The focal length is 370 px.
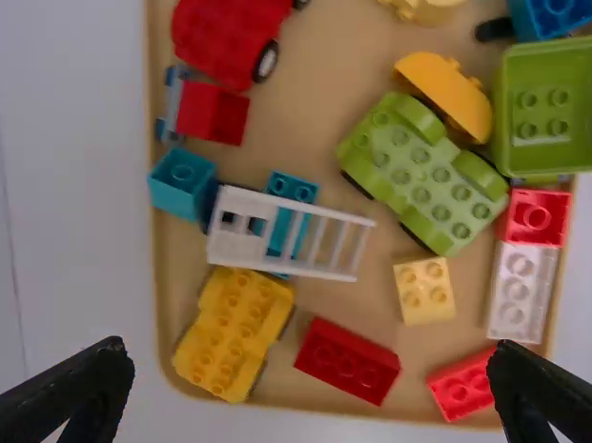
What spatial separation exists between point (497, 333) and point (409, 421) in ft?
0.287

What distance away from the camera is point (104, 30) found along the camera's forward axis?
0.847 feet

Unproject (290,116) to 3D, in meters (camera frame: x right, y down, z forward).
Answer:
(-0.004, -0.069, 0.247)

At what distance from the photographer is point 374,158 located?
0.727 feet

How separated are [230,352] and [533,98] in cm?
24.4

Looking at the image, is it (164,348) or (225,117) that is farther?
(164,348)

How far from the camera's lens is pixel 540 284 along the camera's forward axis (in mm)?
230

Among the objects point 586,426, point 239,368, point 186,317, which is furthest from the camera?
point 186,317

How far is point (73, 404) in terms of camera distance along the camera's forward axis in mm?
74

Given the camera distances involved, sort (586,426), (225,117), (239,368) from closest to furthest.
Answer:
(586,426) → (225,117) → (239,368)

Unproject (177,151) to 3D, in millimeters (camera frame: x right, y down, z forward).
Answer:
(-78, -46, 249)

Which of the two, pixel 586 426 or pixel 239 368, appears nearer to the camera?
pixel 586 426

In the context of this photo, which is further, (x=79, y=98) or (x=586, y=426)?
(x=79, y=98)

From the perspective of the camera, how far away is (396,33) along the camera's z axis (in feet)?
0.748

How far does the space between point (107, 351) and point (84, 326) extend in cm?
25.5

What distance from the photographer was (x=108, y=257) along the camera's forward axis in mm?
288

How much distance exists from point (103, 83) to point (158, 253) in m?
0.127

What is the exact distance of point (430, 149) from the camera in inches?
8.56

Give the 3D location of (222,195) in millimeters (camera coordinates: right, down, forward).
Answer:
(-40, -14, 204)

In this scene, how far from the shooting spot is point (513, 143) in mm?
210

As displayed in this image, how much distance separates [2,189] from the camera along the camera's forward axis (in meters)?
0.293

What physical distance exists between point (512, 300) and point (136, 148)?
27.6 centimetres

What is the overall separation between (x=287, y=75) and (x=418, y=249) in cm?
14.4
